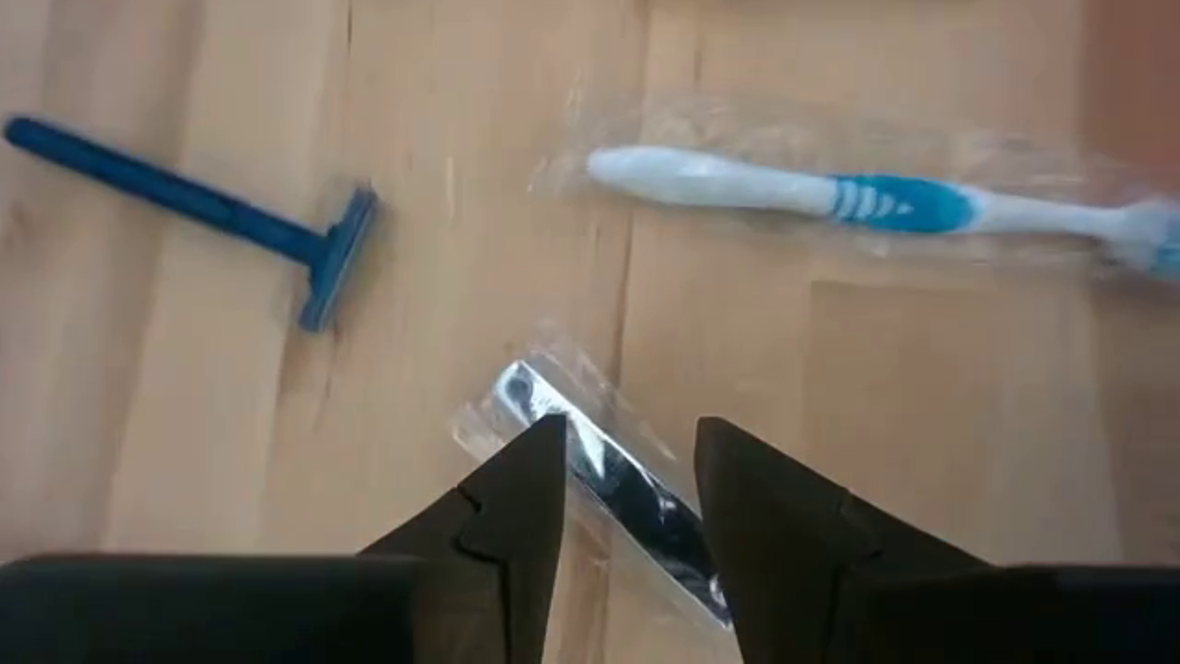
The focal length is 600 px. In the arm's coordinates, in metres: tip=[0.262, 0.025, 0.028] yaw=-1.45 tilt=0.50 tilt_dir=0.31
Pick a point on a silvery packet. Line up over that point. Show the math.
Silvery packet: pixel (600, 471)
Where the gripper would land: (644, 431)
Error right in the image ≈ -0.012 m
Error up in the image ≈ -0.010 m
Image right, in the arm's axes = (cos(yaw), sin(yaw)) = (cos(-1.45), sin(-1.45)) = (0.121, -0.993)
Image up, in the arm's axes = (-sin(yaw), cos(yaw)) = (0.993, 0.121)
Move = error right × image right + error up × image up = -0.012 × (0.121, -0.993) + (-0.010) × (0.993, 0.121) = (-0.011, 0.011) m
Goal = tip + move = (0.262, 0.025) + (-0.011, 0.011) = (0.251, 0.036) m
Distance to move = √((-0.011)² + 0.011²) = 0.016 m
Already lined up (within 0.02 m)? 0.016 < 0.02, so yes
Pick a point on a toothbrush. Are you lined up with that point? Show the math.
Toothbrush: pixel (865, 194)
Where the gripper would land: (644, 431)
Error right in the image ≈ 0.055 m
Error up in the image ≈ 0.059 m
Image right, in the arm's axes = (cos(yaw), sin(yaw)) = (cos(-1.45), sin(-1.45)) = (0.121, -0.993)
Image up, in the arm's axes = (-sin(yaw), cos(yaw)) = (0.993, 0.121)
Move = error right × image right + error up × image up = 0.055 × (0.121, -0.993) + 0.059 × (0.993, 0.121) = (0.065, -0.047) m
Goal = tip + move = (0.262, 0.025) + (0.065, -0.047) = (0.327, -0.022) m
Distance to move = √(0.065² + (-0.047)²) = 0.080 m
Lined up (within 0.02 m)? 0.080 ≥ 0.02, so no
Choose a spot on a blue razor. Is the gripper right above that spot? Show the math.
Blue razor: pixel (205, 203)
Where the gripper would land: (644, 431)
Error right in the image ≈ -0.113 m
Error up in the image ≈ 0.059 m
Image right, in the arm's axes = (cos(yaw), sin(yaw)) = (cos(-1.45), sin(-1.45)) = (0.121, -0.993)
Image up, in the arm's axes = (-sin(yaw), cos(yaw)) = (0.993, 0.121)
Move = error right × image right + error up × image up = -0.113 × (0.121, -0.993) + 0.059 × (0.993, 0.121) = (0.045, 0.119) m
Goal = tip + move = (0.262, 0.025) + (0.045, 0.119) = (0.307, 0.144) m
Distance to move = √(0.045² + 0.119²) = 0.127 m
Lined up (within 0.02 m)? 0.127 ≥ 0.02, so no
